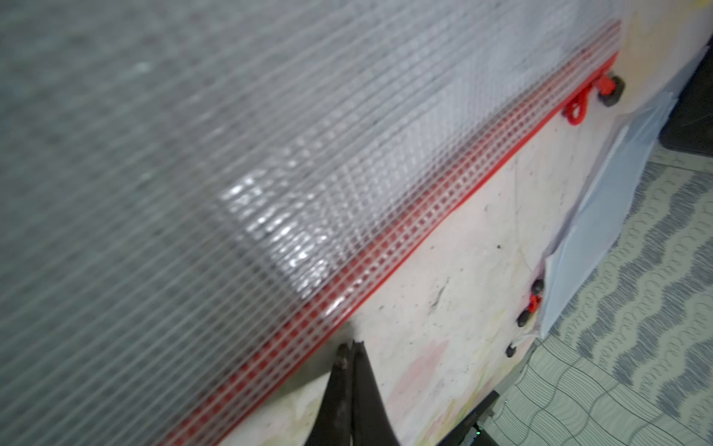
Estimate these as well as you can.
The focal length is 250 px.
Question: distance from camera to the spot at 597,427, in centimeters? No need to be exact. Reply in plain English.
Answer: Looking through the camera, the spot at 597,427 is about 46 centimeters away.

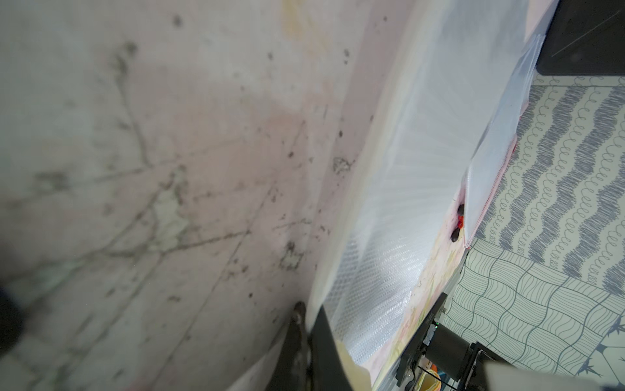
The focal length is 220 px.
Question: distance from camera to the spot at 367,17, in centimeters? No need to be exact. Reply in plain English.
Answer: Looking through the camera, the spot at 367,17 is about 6 centimeters away.

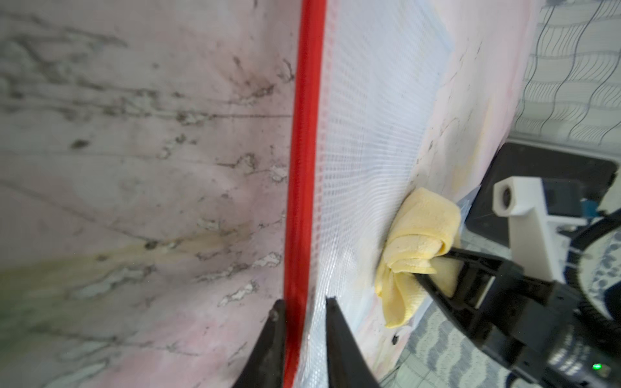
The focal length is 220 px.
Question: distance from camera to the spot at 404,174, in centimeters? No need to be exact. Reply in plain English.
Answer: Looking through the camera, the spot at 404,174 is about 19 centimeters away.

